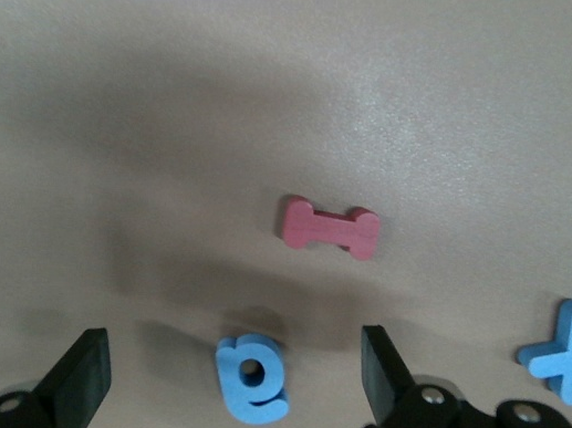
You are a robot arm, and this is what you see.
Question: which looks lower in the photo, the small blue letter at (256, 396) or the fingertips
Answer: the small blue letter at (256, 396)

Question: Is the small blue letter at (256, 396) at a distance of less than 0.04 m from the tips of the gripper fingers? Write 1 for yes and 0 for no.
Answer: 1

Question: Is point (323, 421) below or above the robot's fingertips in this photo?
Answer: below

